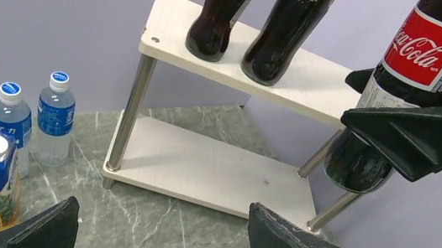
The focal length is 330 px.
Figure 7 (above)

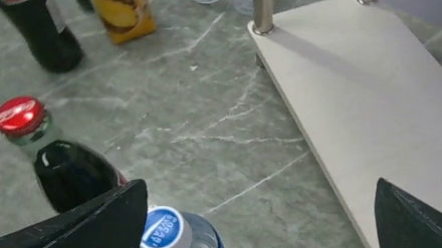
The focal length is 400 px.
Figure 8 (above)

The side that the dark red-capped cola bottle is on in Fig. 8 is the left.
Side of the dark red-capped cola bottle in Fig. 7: right.
